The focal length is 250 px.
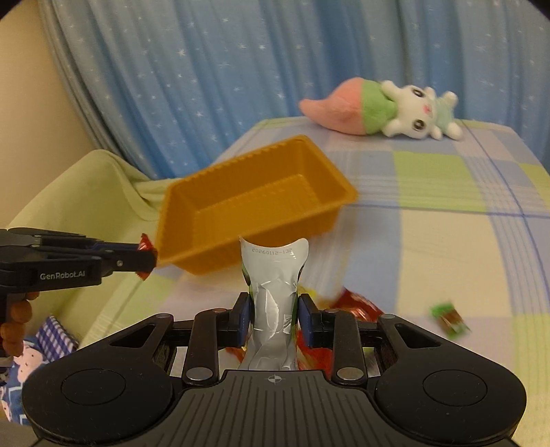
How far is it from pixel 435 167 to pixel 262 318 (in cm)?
43.7

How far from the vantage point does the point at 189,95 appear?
824mm

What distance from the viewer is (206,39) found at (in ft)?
2.17

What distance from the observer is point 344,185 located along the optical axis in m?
0.31

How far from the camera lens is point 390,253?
0.30 metres

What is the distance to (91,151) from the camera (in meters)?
1.15

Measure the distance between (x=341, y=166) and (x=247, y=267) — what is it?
386 mm

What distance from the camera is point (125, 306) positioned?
347mm

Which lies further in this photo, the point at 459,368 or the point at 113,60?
the point at 113,60

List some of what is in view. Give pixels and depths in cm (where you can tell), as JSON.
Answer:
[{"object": "tray", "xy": [193, 193], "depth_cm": 45.5}, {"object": "checked tablecloth", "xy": [447, 248], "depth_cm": 27.5}, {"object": "plush toy", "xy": [378, 107], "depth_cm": 45.4}, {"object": "green packet", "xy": [450, 318], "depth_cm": 20.2}, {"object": "silver snack packet", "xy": [273, 282], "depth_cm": 12.7}, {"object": "red candy", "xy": [146, 242]}]

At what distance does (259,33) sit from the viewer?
601 millimetres

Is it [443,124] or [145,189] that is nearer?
[443,124]

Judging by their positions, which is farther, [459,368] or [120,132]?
[120,132]

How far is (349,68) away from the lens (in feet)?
2.19

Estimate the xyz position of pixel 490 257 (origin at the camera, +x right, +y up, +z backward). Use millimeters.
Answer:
(276, -25, -242)

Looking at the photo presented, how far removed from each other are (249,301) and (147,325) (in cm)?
5.5

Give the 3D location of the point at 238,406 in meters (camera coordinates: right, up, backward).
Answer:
(-0.008, -0.036, -0.046)

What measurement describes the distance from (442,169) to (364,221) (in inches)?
8.18
